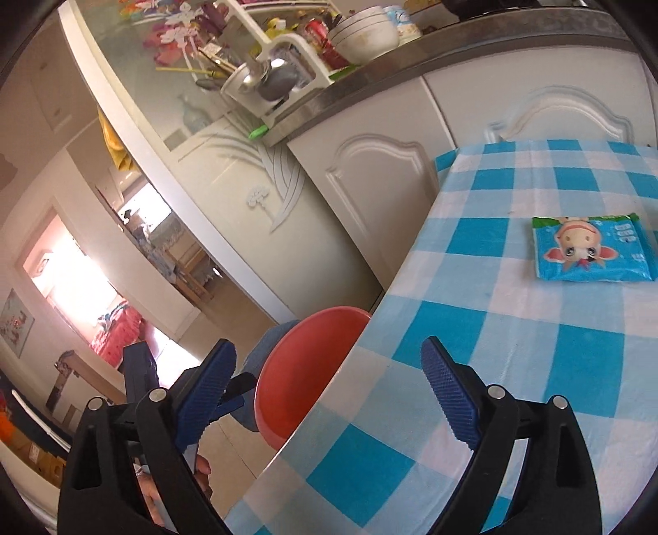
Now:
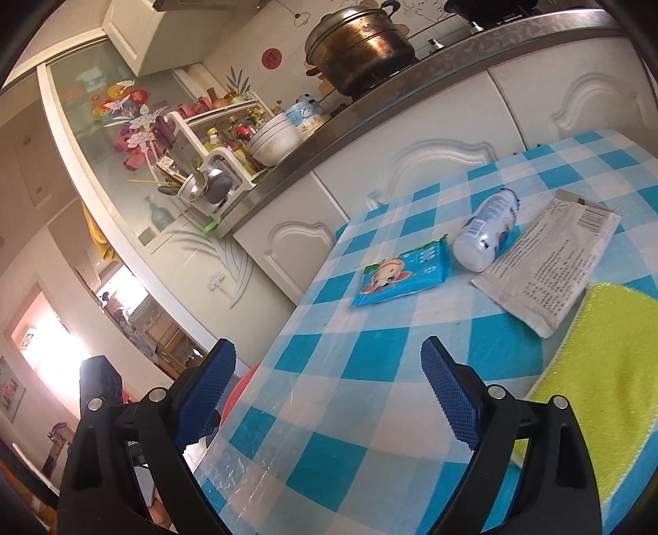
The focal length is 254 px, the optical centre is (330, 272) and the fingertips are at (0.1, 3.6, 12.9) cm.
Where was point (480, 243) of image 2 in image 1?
out of view
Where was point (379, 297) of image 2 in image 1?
[584, 276]
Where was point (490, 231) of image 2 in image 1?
out of view
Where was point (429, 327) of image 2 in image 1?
[641, 340]
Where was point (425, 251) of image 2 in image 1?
[620, 227]
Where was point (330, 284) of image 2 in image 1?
[466, 227]
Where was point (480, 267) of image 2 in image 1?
out of view
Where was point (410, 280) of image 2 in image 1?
[620, 263]
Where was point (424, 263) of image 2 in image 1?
[625, 243]
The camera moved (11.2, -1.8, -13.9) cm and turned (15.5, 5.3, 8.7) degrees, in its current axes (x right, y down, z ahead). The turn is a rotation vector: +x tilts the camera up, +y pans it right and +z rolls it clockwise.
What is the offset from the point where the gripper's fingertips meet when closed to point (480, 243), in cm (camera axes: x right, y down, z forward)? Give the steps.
Match in image 1: out of view, so can't triangulate
Depth by eye ≈ 18.4 cm
Right of the camera ≈ 12.4 cm
Down from the camera ≈ -2.4 cm
From the fingertips = (right, down, depth) - fingertips = (12.4, -2.4, 18.4) - (0.1, 3.6, 12.9) = (12.3, -6.0, 5.5) cm
Would closing now pinch that exact spot? no
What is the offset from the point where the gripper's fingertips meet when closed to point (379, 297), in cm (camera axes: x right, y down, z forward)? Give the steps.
Match in image 1: (584, 276)
Lens distortion: too large to triangulate
Depth by eye ≈ 26.2 cm
Right of the camera = (x - centre x) × depth / focal length = (379 - 330) × 26.2 / 254 = 5.1 cm
Down from the camera = (y - centre y) × depth / focal length = (297 - 272) × 26.2 / 254 = 2.6 cm
From the fingertips = (right, down, depth) - fingertips = (5.1, 2.6, 26.2) - (0.1, 3.6, 12.9) = (5.0, -1.0, 13.3) cm
Would closing now pinch that exact spot? no
